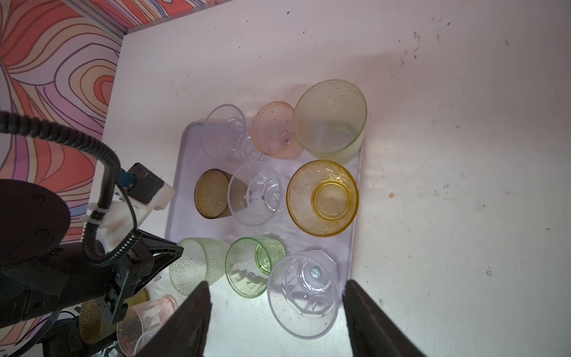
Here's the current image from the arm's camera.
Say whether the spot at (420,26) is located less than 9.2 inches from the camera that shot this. no
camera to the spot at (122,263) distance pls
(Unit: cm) approx. 20.3 centimetres
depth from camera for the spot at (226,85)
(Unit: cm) approx. 43.6 centimetres
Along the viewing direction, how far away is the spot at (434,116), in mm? approx. 272 millimetres
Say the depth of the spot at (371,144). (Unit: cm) approx. 30.1 centimetres
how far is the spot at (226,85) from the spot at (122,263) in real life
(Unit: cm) approx. 36.1 centimetres
